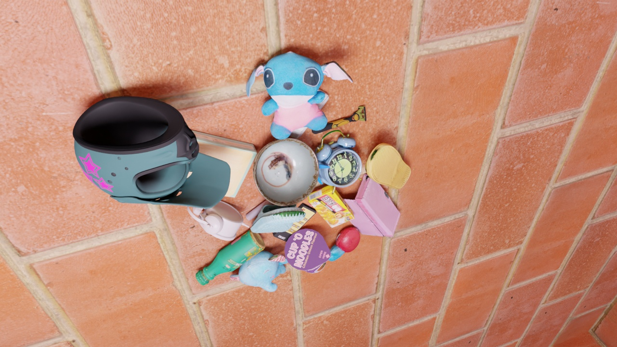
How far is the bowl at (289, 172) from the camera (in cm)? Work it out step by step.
Edges: (285, 138), (285, 205)
Actual span ≈ 16.1 cm
Span in pixels = 205 - 138 = 67 px
Focal length ≈ 440 px
Distance = focal length · actual span / span in pixels = 440 · 16.1 / 67 = 105.7 cm
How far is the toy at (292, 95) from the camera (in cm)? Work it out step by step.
Edges: (247, 81), (352, 81)
Actual span ≈ 22.5 cm
Span in pixels = 352 - 247 = 105 px
Distance = focal length · actual span / span in pixels = 440 · 22.5 / 105 = 94.3 cm
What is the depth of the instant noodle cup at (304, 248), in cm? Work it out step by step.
Edges: (284, 252), (330, 252)
Actual span ≈ 13.7 cm
Span in pixels = 330 - 284 = 46 px
Distance = focal length · actual span / span in pixels = 440 · 13.7 / 46 = 131.0 cm
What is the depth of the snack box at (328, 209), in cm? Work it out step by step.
Edges: (318, 189), (341, 224)
Actual span ≈ 11.7 cm
Span in pixels = √((341 - 318)² + (224 - 189)²) = 42 px
Distance = focal length · actual span / span in pixels = 440 · 11.7 / 42 = 122.6 cm
